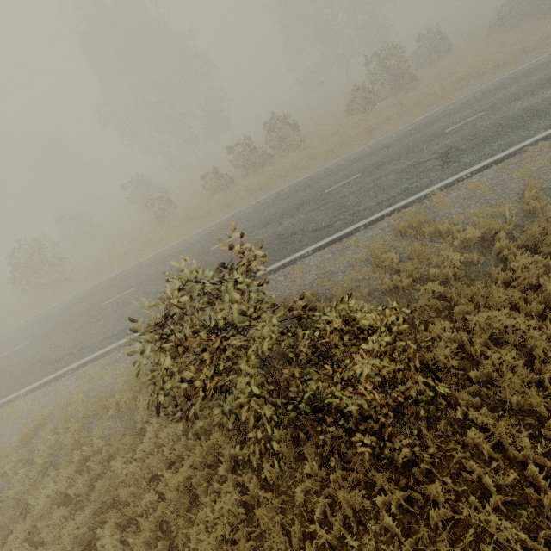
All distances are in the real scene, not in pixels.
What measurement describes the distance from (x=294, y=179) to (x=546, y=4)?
76.2 feet

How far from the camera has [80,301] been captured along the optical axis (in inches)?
581

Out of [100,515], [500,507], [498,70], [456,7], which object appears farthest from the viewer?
[456,7]

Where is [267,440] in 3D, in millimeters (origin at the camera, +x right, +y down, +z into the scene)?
(-160, 3231, 5398)

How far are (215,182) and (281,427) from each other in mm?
19182

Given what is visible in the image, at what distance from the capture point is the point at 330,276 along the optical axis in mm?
8266

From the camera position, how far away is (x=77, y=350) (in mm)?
10789

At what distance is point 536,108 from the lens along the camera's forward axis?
10.4 m

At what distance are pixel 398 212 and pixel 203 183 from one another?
19203 mm

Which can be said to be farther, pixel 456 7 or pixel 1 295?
pixel 456 7

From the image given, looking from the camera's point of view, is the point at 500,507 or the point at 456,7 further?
the point at 456,7

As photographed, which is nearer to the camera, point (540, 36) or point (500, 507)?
point (500, 507)

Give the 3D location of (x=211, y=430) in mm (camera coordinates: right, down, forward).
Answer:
(-1445, 3482, 6207)

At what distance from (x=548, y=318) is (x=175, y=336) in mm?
6199

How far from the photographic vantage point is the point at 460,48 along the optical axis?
25000 millimetres

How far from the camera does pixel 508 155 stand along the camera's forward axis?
29.8ft

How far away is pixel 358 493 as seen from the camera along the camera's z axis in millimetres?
4043

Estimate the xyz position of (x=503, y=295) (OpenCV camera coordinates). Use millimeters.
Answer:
(4314, 383, 5219)

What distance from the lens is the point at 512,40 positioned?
18.5m

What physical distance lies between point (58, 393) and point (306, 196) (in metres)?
12.3

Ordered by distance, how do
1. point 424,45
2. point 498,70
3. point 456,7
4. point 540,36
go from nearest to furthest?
point 498,70, point 540,36, point 424,45, point 456,7

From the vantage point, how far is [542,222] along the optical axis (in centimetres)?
601

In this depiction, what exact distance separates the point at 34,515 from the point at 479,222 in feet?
42.8
